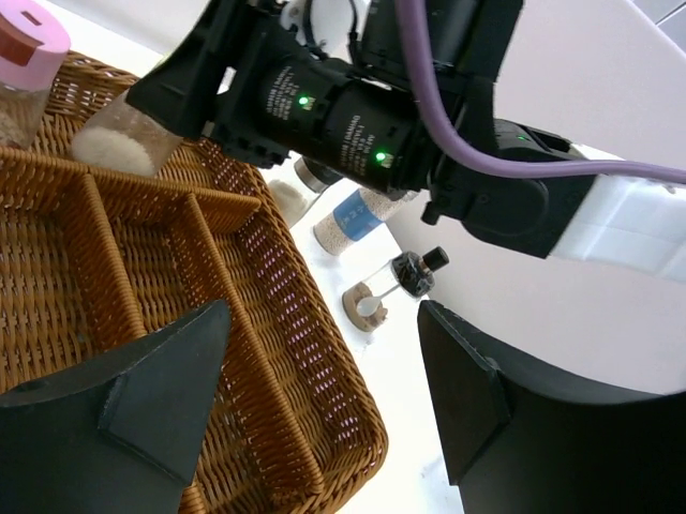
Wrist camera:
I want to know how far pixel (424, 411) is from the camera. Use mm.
552 millimeters, roughly.
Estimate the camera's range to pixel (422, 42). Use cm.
Roughly 17.1 centimeters.
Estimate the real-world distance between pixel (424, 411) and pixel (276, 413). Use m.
The distance is about 0.317 meters.
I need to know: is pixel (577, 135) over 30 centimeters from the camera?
yes
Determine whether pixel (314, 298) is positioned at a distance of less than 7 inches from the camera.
no
